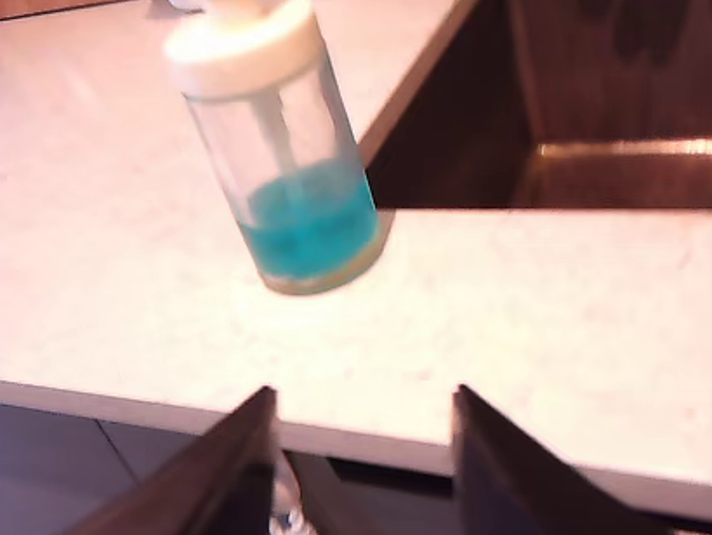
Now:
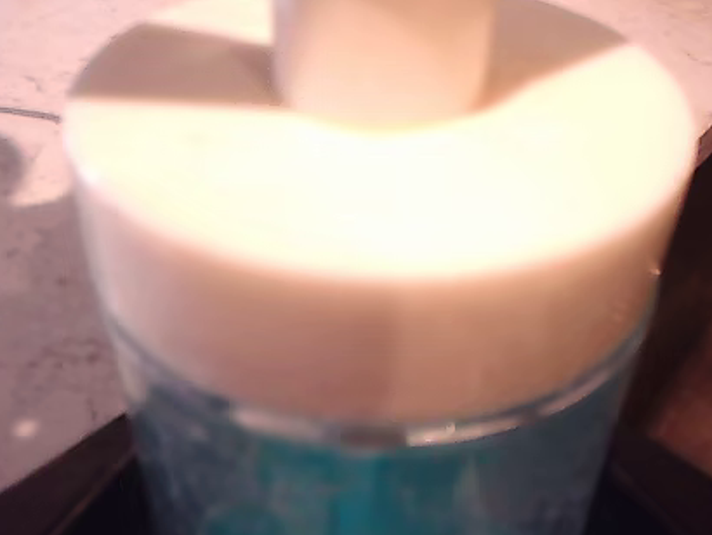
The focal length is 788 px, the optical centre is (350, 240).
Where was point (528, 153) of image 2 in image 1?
[286, 24]
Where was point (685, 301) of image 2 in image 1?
[492, 156]
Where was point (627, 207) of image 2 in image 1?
[309, 25]
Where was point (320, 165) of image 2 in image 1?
[242, 42]
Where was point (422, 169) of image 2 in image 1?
[264, 34]
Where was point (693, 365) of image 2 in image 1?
[521, 198]
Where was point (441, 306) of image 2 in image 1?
[278, 55]
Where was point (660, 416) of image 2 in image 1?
hidden
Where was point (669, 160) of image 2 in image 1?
[317, 14]
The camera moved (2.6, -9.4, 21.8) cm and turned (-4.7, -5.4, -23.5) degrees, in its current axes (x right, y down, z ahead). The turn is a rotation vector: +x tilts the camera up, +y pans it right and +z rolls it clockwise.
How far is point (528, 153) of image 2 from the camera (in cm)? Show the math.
Same point in image 1: (286, 24)
Lens distortion: small
With the camera's turn undone = (286, 24) rotated by (4.7, 5.4, 23.5) degrees = (465, -39)
Parallax in y = -39 − 153 = -192 px
Pixels from centre = -39 − 240 = -279 px
Depth = (focal length × move down − pixels from centre × move ahead) ÷ parallax = (788 × (-9.4) − (-279) × 21.8) ÷ (-192) = (-7407.2 − (-6082.2)) ÷ (-192) = -1325 ÷ (-192) = 6.9 cm
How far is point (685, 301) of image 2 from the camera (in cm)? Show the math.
Same point in image 1: (492, 156)
Lens distortion: small
With the camera's turn undone = (492, 156) rotated by (4.7, 5.4, 23.5) degrees = (606, 170)
Parallax in y = 170 − 301 = -131 px
Pixels from centre = 170 − 240 = -70 px
Depth = (focal length × move down − pixels from centre × move ahead) ÷ parallax = (788 × (-9.4) − (-70) × 21.8) ÷ (-131) = (-7407.2 − (-1526)) ÷ (-131) = -5881.2 ÷ (-131) = 44.9 cm
